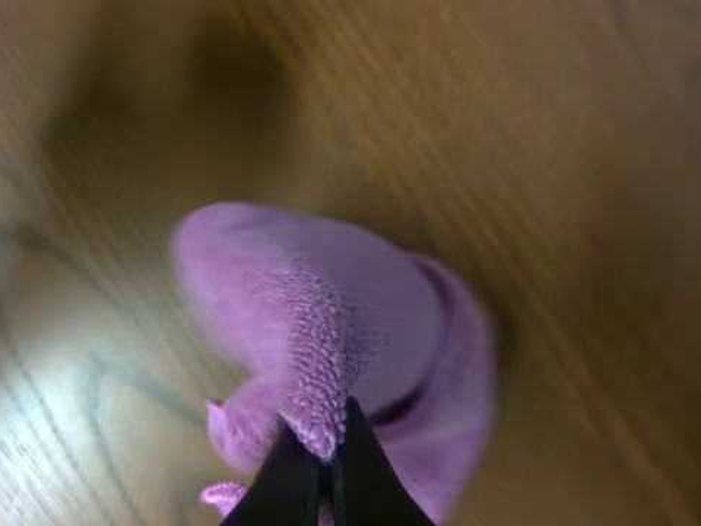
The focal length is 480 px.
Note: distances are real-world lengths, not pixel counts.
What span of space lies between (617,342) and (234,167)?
290 millimetres

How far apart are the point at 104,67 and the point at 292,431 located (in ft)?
1.079

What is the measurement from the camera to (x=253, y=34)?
32.9 cm

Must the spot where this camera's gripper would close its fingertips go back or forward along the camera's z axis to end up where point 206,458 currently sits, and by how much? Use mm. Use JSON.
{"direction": "forward", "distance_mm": 202}

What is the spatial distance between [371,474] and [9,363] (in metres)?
0.316

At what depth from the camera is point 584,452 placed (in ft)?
1.078

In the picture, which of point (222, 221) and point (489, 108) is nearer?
point (222, 221)

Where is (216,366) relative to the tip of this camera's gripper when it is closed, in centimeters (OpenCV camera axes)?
(-8.0, 3.3, 20.9)

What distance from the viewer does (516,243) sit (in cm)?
33.8

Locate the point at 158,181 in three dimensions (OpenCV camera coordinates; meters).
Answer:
(-0.129, -0.055, 0.311)

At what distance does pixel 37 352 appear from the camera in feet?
0.950

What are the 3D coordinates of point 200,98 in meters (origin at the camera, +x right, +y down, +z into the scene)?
(-0.104, -0.114, 0.320)

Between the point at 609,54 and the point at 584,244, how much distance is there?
0.478ft

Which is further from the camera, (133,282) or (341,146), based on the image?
(341,146)

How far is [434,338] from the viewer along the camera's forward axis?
1.048ft

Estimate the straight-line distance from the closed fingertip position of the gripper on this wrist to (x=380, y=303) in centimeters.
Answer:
21.5

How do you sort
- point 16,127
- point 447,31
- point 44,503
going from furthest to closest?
1. point 447,31
2. point 16,127
3. point 44,503

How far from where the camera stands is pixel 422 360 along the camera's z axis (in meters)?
0.315

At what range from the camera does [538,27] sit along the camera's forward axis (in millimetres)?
357

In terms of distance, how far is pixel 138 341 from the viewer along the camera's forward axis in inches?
11.75

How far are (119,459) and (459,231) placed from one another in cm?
26.9

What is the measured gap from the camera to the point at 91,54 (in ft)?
1.028

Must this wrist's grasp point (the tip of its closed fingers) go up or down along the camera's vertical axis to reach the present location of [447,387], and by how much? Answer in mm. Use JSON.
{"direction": "down", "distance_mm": 48}

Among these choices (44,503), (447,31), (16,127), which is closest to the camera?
(44,503)

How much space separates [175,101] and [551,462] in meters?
0.353

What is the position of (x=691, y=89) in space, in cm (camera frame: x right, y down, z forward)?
(25.3, -12.9, 36.7)

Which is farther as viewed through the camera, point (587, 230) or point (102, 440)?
point (587, 230)
